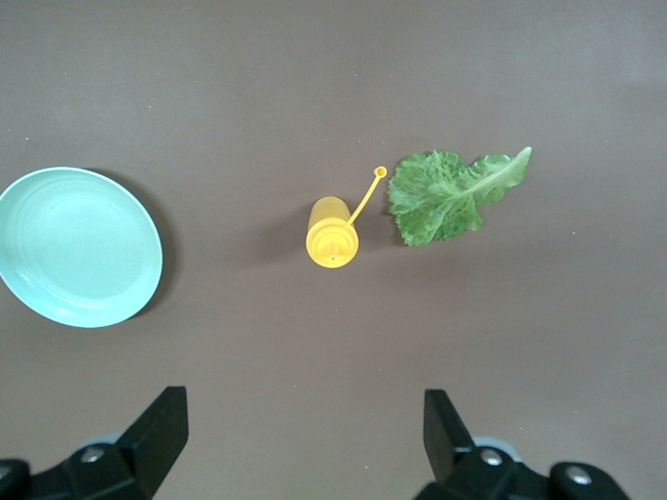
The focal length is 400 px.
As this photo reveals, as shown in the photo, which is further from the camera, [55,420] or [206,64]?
[55,420]

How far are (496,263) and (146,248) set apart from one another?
446 mm

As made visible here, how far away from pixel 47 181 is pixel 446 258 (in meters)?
0.491

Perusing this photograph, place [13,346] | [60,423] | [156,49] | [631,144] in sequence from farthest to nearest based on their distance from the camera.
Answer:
[60,423]
[13,346]
[631,144]
[156,49]

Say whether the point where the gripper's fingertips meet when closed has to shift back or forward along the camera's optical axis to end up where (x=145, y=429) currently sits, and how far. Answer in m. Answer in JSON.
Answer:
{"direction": "back", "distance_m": 0.045}

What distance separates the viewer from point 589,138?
0.489 m

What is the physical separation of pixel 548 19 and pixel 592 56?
0.227 ft

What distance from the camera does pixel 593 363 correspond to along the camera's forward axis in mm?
577

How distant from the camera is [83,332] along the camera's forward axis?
21.01 inches

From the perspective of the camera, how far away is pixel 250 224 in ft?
1.646

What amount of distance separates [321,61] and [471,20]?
174mm

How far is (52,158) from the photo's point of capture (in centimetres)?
47.1

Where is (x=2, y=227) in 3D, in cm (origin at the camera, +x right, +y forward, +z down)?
(-39.4, 47.1, -2.8)

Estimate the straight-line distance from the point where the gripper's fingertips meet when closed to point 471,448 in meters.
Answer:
0.071

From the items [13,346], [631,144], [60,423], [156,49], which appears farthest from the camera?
[60,423]

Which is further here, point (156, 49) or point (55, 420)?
point (55, 420)

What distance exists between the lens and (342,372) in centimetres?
56.6

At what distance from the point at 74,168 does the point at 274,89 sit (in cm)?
24.4

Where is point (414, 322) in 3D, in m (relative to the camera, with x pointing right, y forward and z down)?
(0.106, 0.549, 0.096)

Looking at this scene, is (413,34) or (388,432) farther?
(388,432)

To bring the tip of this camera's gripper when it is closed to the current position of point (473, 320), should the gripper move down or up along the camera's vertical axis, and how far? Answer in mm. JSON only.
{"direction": "down", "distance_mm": 34}

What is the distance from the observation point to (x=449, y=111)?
1.557 feet

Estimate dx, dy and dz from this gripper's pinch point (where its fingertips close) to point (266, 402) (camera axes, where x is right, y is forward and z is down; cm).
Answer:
(-8.9, 41.2, 15.6)

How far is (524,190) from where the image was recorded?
0.504 meters

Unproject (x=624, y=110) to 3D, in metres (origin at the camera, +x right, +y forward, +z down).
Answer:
(0.348, 0.481, -0.170)

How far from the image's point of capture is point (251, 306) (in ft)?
1.747

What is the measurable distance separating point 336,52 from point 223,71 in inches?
5.07
